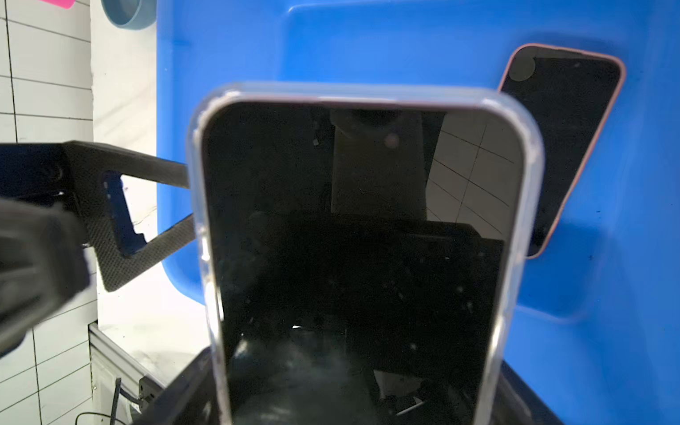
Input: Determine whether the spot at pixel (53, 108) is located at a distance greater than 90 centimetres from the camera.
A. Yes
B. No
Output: B
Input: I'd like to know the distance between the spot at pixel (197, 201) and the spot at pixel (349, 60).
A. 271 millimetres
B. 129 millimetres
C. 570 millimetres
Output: A
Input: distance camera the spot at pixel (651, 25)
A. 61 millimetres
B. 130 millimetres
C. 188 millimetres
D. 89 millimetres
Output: C
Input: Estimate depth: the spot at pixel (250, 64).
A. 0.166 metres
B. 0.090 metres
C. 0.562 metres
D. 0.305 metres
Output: D
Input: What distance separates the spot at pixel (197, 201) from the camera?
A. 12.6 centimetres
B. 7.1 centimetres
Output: B
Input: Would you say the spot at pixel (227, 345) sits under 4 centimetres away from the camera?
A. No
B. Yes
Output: A
